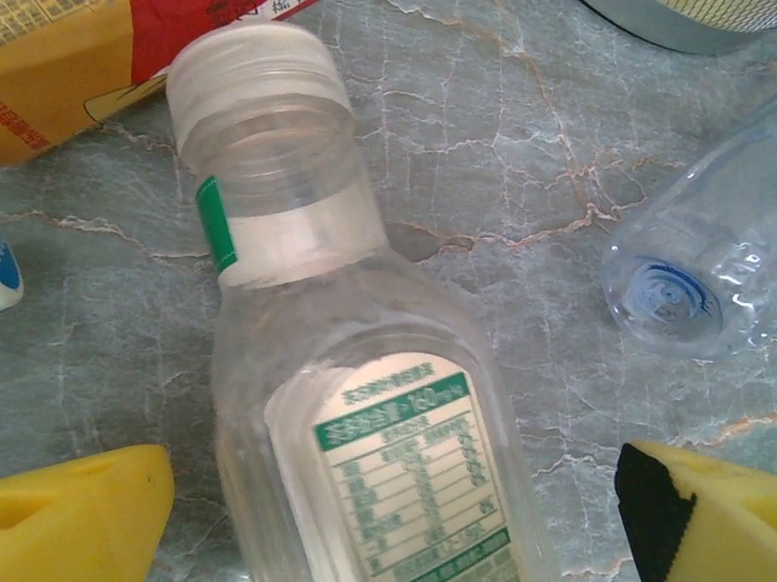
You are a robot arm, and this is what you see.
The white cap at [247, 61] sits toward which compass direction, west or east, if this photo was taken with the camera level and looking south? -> east
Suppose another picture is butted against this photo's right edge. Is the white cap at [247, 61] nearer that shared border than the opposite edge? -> no
